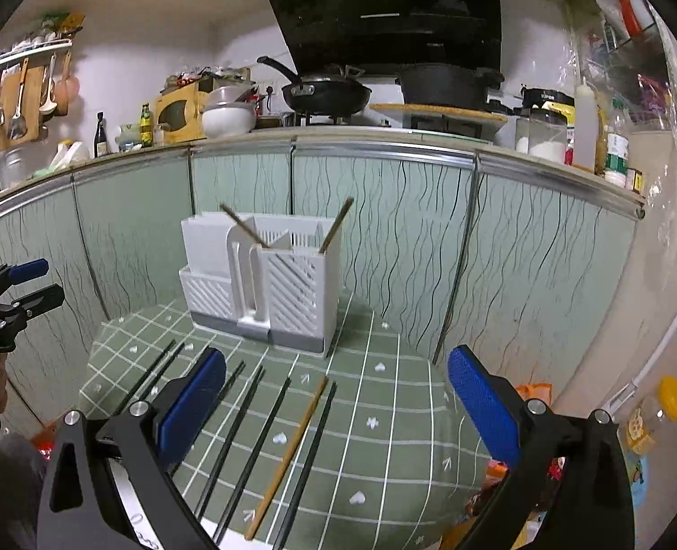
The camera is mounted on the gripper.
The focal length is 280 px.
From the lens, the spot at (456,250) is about 57.6cm away.
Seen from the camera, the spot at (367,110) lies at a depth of 104.2cm.
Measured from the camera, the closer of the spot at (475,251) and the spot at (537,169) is the spot at (537,169).
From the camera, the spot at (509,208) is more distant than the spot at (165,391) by 40.2cm.
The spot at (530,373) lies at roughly 58.2cm from the camera.
